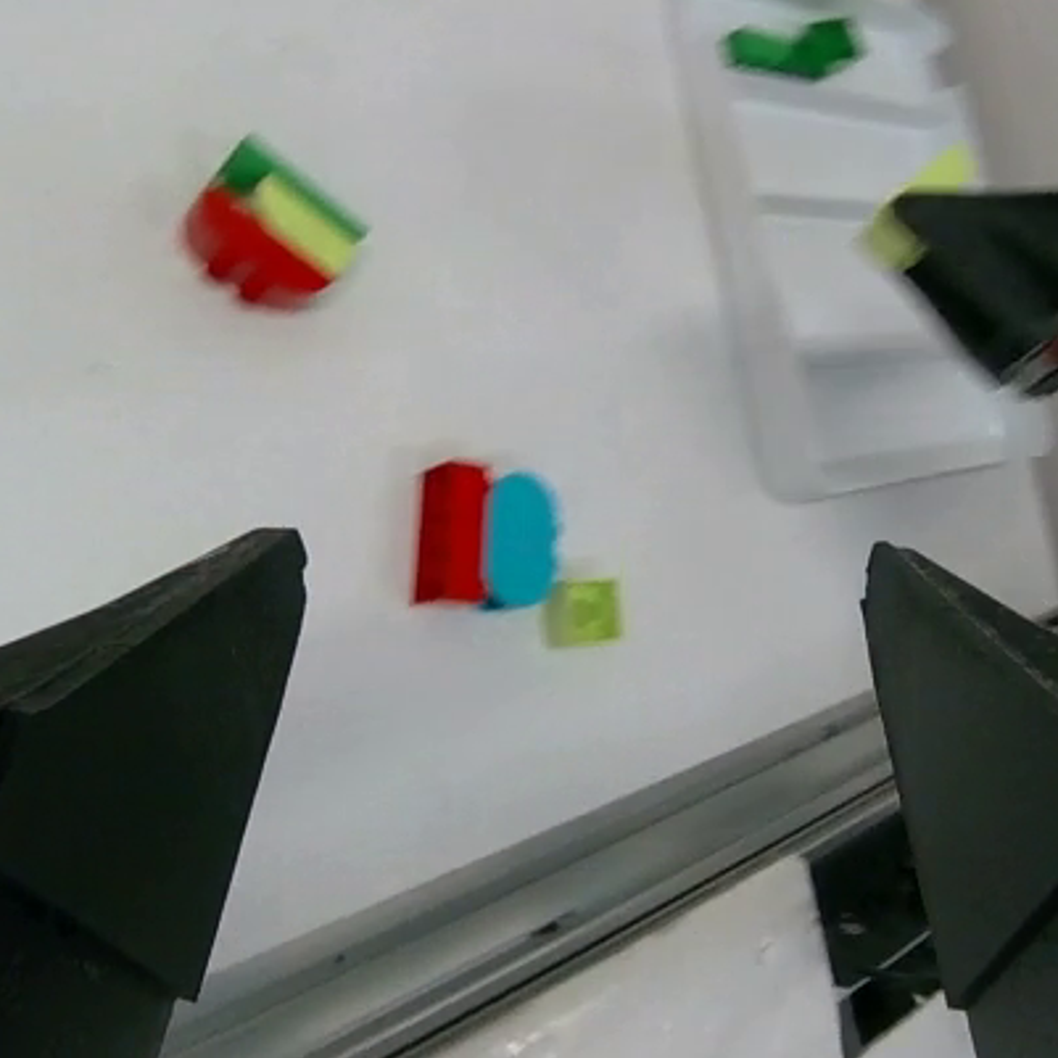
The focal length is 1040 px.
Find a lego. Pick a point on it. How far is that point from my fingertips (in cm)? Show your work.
Where the fingertips would meet: pixel (577, 561), depth ≈ 14.9 cm
Lego: pixel (457, 486), depth ≈ 46.3 cm
Ahead = object depth − fingertip depth = 46.3 − 14.9 = 31.4 cm
Right of the fingertips ≈ -6.6 cm
Down from the fingertips ≈ 0.2 cm
Distance = √(ahead² + right² + down²) = √(31.4² + (-6.6)² + 0.2²) = 32.1 cm
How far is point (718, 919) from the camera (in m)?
0.54
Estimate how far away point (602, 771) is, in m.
0.52
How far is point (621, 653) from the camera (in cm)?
53.9
